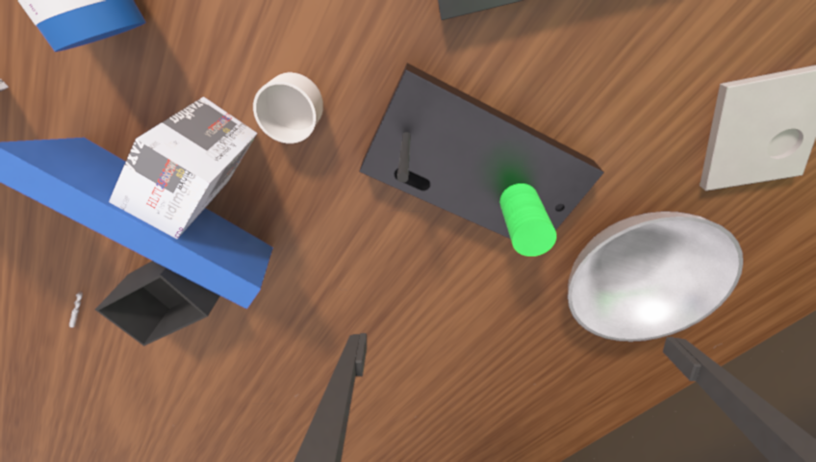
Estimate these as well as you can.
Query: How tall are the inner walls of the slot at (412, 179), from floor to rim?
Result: 2 cm
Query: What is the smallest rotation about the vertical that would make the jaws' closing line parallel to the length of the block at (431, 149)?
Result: 25 deg
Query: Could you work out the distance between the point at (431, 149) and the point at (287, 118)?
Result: 11 cm
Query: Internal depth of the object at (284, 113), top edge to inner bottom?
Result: 2 cm
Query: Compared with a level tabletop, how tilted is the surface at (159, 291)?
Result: 0 deg
